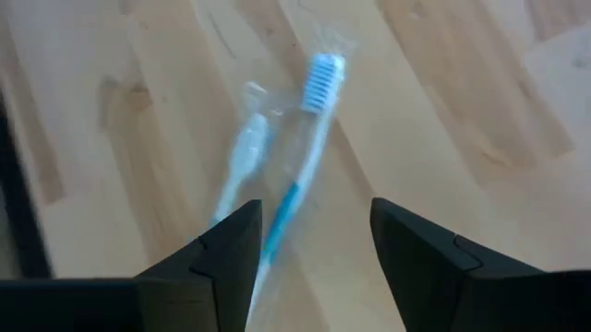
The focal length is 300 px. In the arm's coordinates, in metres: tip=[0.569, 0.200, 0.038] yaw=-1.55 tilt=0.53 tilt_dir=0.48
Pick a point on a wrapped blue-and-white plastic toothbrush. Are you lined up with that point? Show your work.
Wrapped blue-and-white plastic toothbrush: pixel (314, 152)
Where the gripper would land: (333, 210)
Offset right in the image ~ -0.008 m
Offset up in the image ~ 0.027 m
Image right, in the arm's axes = (cos(yaw), sin(yaw)) = (cos(-1.55), sin(-1.55)) = (0.021, -1.000)
Image up, in the arm's axes = (-sin(yaw), cos(yaw)) = (1.000, 0.021)
Move = offset right * image right + offset up * image up = -0.008 * (0.021, -1.000) + 0.027 * (1.000, 0.021) = (0.027, 0.009) m
Target = tip + move = (0.569, 0.200) + (0.027, 0.009) = (0.596, 0.209) m
Distance to move = sqrt(0.027**2 + 0.009**2) = 0.028 m
Lined up (within 0.02 m)? 0.028 >= 0.02, so no
